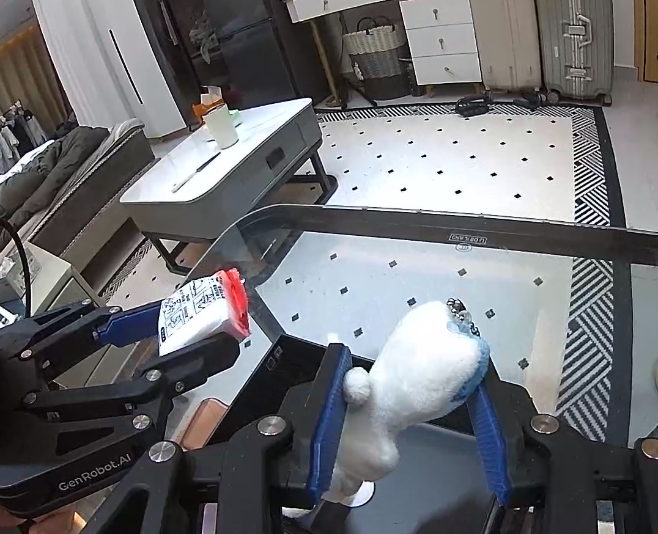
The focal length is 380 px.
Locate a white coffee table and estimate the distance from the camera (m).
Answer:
(230, 170), 0.979 m

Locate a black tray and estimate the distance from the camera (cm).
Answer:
(450, 530), 18.4 cm

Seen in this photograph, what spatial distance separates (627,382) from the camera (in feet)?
1.77

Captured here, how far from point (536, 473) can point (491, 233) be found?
0.35 m

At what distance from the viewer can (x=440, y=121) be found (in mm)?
1552

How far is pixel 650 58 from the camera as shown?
124.2 cm

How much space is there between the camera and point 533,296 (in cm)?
77.4

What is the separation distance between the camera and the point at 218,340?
16.8 cm

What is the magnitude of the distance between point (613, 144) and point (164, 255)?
1752mm

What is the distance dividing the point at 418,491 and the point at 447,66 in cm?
186.4

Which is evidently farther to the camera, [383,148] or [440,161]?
[383,148]

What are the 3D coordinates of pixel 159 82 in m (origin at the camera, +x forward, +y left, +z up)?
(2.642, 1.496, 1.494)

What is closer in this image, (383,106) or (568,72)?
(568,72)

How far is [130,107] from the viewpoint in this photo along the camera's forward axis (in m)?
3.06

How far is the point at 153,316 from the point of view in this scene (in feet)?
0.65

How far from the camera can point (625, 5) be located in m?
1.14

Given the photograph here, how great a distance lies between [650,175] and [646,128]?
0.40m

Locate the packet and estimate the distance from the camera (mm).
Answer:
[202, 310], 182 mm

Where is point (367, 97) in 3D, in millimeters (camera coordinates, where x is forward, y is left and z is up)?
(2032, -191, 989)

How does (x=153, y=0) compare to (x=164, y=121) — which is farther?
(x=164, y=121)
